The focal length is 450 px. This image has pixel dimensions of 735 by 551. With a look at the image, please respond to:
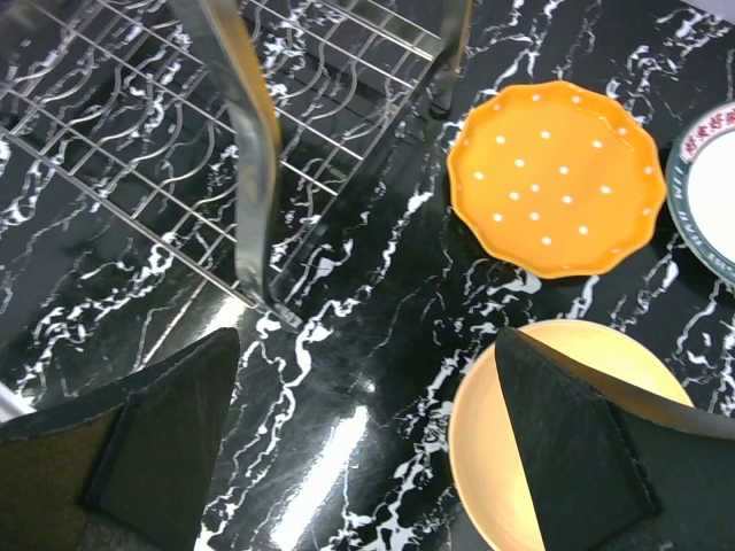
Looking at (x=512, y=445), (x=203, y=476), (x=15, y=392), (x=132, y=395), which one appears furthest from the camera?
(x=15, y=392)

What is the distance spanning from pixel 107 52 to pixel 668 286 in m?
0.625

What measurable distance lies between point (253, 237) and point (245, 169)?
45 millimetres

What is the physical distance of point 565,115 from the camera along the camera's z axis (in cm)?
43.8

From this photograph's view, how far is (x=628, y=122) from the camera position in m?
0.422

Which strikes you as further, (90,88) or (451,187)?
(90,88)

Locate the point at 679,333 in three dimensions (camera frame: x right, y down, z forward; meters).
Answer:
(0.276, 0.048, 0.399)

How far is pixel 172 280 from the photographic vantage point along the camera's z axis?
0.429m

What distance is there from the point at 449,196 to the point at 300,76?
0.675 ft

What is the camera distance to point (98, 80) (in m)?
0.482

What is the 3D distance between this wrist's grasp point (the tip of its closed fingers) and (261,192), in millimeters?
97

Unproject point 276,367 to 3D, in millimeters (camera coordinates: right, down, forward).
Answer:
(-87, 79, 407)

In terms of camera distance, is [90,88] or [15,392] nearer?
[15,392]

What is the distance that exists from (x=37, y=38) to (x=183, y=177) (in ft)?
0.823

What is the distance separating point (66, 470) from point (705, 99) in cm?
58.2

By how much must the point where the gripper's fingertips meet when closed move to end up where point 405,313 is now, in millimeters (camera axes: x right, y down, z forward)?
(33, 11, 264)

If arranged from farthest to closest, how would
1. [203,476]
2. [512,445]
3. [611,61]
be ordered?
[611,61], [512,445], [203,476]

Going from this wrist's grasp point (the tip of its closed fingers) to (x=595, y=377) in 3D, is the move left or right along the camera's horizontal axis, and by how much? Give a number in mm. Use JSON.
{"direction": "right", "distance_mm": 51}

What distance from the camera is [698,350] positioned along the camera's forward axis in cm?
39.5

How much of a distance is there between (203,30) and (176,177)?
14.14 inches

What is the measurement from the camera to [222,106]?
46.9 cm

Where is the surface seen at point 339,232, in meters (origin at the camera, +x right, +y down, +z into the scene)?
(-0.031, -0.046, 0.433)

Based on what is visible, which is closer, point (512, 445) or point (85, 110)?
point (512, 445)

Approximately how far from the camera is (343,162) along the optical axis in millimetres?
449

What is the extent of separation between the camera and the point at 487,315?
410 mm

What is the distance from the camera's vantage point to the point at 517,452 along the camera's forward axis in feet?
1.214

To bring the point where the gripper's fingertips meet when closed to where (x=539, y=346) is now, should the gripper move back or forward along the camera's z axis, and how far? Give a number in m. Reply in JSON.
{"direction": "back", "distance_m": 0.027}
